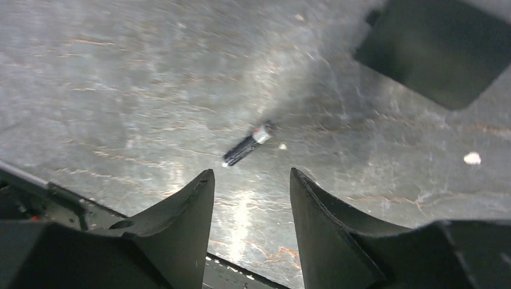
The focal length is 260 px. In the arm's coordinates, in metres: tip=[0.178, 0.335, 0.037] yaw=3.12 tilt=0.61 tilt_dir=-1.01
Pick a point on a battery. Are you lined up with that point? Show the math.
Battery: pixel (261, 135)
Spot straight below the gripper: (266, 157)
Offset right in the image ≈ -0.003 m
Offset up in the image ≈ 0.015 m
Image right, in the arm's axes = (cos(yaw), sin(yaw)) = (cos(3.12), sin(3.12)) = (-1.000, 0.022)
Image up, in the arm's axes = (-sin(yaw), cos(yaw)) = (-0.022, -1.000)
Move = offset right * image right + offset up * image up = -0.003 * (-1.000, 0.022) + 0.015 * (-0.022, -1.000) = (0.003, -0.015) m
Goal = tip + move = (0.178, 0.335) + (0.003, -0.015) = (0.181, 0.320) m
Length of the move = sqrt(0.003^2 + (-0.015)^2) = 0.015 m
Lined up (within 0.02 m)? 0.015 < 0.02, so yes
